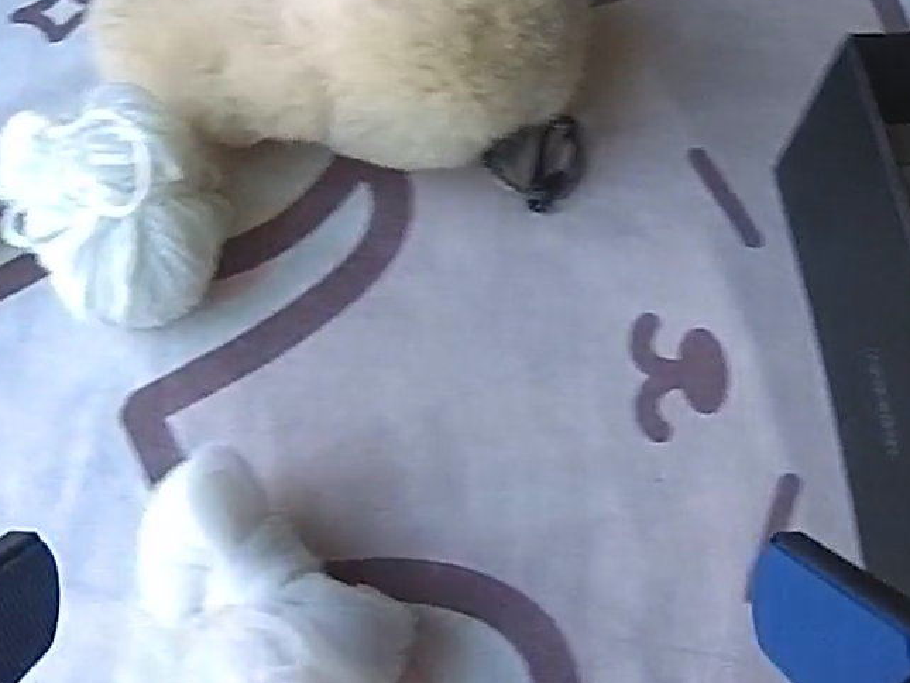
If a hand at the photo's centre retreats from the white yarn skein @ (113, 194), does it go left or right?
right
If the wrist turned the camera toward the white yarn skein, would it be turning right or left?
left
